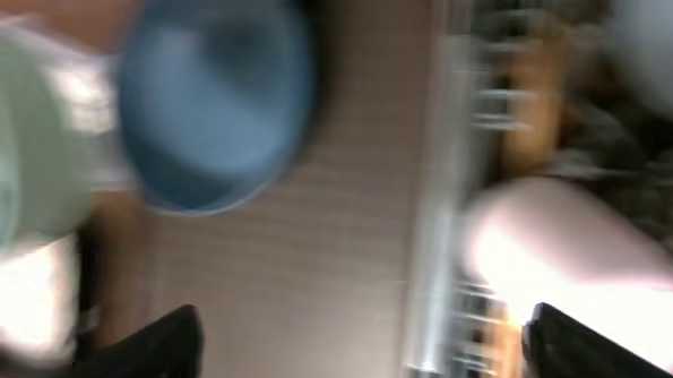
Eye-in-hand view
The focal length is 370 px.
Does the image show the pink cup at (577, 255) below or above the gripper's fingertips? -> above
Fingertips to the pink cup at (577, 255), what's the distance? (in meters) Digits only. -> 0.105
